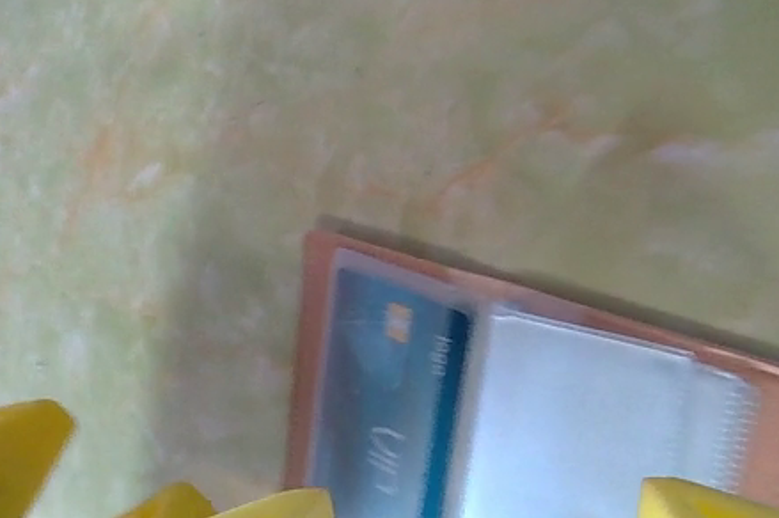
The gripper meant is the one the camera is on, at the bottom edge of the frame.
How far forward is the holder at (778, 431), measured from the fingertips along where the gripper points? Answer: The axial distance from the jaws to the holder at (778, 431) is 0.051 metres.
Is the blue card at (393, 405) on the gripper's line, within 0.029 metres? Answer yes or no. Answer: no
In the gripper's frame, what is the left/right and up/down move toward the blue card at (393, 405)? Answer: The sideways and vertical offset from the gripper's axis to the blue card at (393, 405) is 0.026 metres left and 0.062 metres down.
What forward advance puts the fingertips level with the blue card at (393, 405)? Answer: Measured along the approach axis, the fingertips are short of the blue card at (393, 405) by 0.104 metres.
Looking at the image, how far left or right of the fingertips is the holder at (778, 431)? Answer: The lateral move that lines the hand up with the holder at (778, 431) is 0.065 metres right.
